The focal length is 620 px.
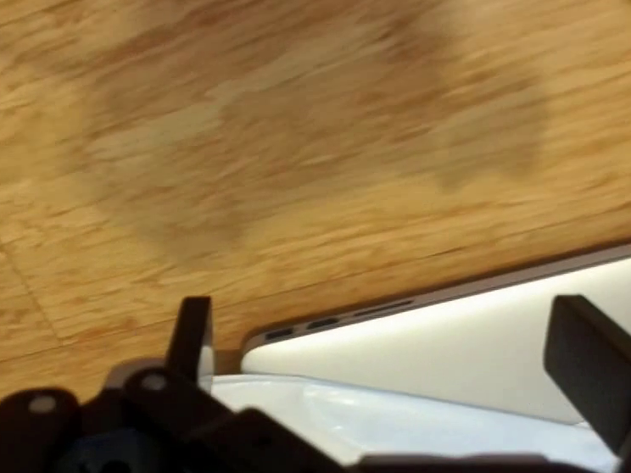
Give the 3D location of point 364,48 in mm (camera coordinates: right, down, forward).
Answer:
(17, -66, 223)

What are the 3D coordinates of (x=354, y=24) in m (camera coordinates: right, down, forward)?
(0.013, -0.073, 0.218)

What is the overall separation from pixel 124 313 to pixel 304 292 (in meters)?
0.083

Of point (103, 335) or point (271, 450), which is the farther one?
point (103, 335)

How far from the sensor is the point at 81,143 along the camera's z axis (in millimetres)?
234

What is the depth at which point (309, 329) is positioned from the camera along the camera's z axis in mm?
272

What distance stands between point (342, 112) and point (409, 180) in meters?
0.039

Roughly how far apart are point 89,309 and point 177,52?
0.125 m

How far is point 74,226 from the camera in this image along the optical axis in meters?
0.252

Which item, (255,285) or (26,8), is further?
(255,285)

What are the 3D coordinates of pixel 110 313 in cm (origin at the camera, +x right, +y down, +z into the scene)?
(-9.3, 3.5, 27.6)

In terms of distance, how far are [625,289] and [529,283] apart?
0.128ft

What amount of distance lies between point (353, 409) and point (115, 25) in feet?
0.601

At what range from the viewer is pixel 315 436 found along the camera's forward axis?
285 millimetres

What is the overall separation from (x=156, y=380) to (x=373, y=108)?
0.151m

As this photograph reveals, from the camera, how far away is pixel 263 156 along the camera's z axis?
0.791 ft

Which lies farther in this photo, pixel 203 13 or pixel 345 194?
pixel 345 194

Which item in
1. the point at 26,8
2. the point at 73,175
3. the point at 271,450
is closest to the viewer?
the point at 271,450

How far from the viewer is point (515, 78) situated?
231 mm

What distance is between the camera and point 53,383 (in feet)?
0.972

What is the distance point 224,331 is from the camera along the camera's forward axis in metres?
0.283

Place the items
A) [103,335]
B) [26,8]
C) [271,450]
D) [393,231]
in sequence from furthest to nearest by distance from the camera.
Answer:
1. [103,335]
2. [393,231]
3. [26,8]
4. [271,450]

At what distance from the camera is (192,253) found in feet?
0.858
